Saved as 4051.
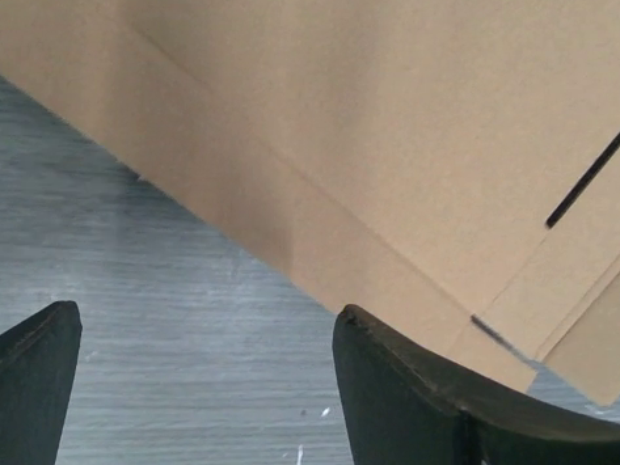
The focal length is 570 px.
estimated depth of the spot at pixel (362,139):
18.2 cm
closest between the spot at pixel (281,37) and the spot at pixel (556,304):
the spot at pixel (281,37)
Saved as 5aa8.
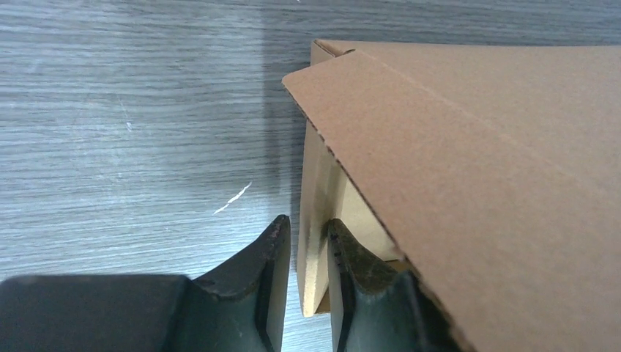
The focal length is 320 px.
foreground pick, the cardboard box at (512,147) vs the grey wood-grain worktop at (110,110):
the cardboard box
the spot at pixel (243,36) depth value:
12.7 cm
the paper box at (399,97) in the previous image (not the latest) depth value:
18.4 cm
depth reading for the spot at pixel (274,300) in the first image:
19.8 cm
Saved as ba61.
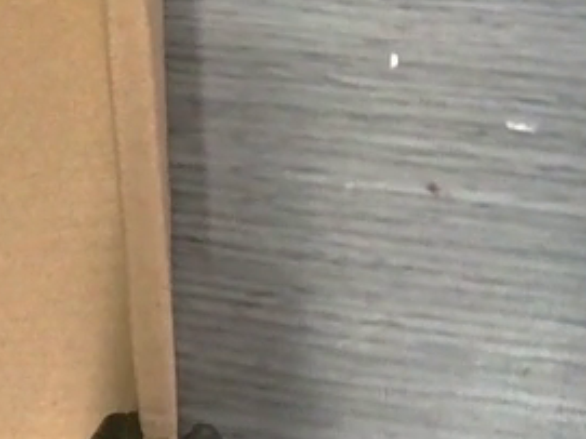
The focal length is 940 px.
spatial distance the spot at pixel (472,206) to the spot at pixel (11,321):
7.6 cm
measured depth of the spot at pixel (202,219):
15.1 cm
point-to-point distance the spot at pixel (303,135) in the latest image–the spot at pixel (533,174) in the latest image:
3.5 cm
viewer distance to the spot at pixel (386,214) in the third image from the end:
19.0 cm
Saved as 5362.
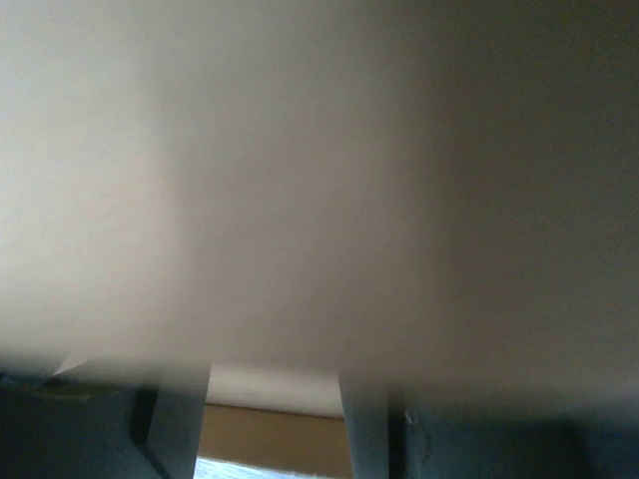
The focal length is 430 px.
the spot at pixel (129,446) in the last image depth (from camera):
6.1 cm
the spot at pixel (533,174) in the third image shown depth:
15.0 cm
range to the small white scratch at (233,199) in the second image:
15.9 cm
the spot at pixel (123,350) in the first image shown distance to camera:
18.3 cm
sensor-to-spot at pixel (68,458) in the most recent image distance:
4.9 cm
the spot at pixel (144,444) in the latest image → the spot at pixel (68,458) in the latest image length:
1.9 cm
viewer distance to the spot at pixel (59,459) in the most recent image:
4.7 cm
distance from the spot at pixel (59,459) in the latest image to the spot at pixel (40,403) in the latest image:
1.0 cm
